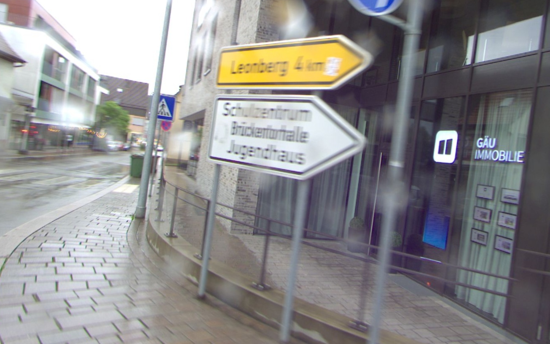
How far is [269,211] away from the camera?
1075 cm

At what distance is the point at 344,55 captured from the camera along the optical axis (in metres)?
3.10

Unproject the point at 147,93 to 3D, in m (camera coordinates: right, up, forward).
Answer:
(-4.03, 2.37, 13.02)

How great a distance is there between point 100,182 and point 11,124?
21.5 m

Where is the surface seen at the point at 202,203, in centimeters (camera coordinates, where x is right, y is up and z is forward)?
(-252, -105, 1462)

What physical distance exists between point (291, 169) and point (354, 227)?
694 cm

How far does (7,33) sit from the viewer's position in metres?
31.4

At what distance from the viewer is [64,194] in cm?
1111

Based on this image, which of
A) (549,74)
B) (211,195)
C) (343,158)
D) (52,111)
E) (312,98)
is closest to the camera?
(343,158)

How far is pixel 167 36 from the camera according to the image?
818 cm

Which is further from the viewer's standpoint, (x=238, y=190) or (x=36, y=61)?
(x=36, y=61)

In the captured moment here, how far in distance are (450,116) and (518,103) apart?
5.17 metres

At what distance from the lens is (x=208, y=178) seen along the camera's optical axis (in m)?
14.4

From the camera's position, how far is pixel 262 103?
367 cm

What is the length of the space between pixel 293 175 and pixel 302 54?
955mm

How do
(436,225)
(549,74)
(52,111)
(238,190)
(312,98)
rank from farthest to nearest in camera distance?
(52,111) → (436,225) → (238,190) → (549,74) → (312,98)

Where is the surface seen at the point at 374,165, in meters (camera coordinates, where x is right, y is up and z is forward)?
(0.69, 0.05, 2.92)

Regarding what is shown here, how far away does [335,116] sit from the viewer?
3.16 meters

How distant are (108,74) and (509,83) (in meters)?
10.7

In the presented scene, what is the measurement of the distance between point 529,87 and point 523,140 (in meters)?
0.88

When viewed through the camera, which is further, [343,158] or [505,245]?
[505,245]

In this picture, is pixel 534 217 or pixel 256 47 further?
pixel 534 217

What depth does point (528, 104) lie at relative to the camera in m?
6.58
